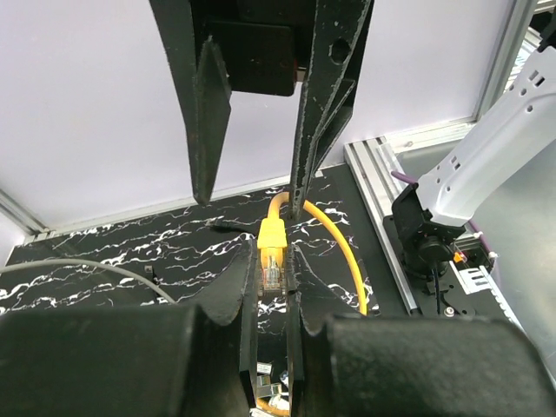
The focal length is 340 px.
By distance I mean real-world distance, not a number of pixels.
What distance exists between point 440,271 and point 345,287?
0.14 metres

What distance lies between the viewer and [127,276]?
0.62 meters

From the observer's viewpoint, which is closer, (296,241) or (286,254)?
(286,254)

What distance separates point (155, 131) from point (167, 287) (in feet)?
0.95

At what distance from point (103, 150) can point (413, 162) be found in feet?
2.00

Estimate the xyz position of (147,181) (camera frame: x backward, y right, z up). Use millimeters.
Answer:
(-724, -283, 65)

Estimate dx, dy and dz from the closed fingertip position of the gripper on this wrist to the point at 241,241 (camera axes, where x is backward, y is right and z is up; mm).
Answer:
(-476, -68, -36)

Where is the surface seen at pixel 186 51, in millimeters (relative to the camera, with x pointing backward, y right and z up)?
(-146, -40, 69)

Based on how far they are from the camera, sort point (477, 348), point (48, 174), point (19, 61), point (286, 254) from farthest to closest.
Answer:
1. point (48, 174)
2. point (19, 61)
3. point (286, 254)
4. point (477, 348)

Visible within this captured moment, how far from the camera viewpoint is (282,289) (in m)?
0.13

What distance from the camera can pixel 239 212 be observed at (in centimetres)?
67.1

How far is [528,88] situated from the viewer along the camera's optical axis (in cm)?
30.2

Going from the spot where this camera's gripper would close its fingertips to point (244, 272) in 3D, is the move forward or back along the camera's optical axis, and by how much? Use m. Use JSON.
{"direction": "back", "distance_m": 0.040}

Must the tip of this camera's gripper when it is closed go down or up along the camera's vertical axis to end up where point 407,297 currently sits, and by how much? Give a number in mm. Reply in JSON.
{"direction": "down", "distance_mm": 108}

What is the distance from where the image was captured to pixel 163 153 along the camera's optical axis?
67.6cm

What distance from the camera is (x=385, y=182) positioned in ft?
2.13

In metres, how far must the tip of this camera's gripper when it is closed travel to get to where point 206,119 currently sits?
0.07

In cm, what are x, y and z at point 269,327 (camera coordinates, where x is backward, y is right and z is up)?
(-51.4, -1.4, -17.5)

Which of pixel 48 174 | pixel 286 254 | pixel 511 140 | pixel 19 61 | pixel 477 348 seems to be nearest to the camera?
pixel 477 348

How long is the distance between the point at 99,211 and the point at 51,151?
0.578 feet

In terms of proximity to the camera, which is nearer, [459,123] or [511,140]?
[511,140]

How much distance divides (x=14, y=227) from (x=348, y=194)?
2.373 feet

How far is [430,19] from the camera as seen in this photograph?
0.56m

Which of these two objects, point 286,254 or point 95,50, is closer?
point 286,254

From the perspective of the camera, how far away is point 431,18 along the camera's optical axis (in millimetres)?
557

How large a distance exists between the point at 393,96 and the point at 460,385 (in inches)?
27.78

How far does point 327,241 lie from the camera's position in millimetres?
591
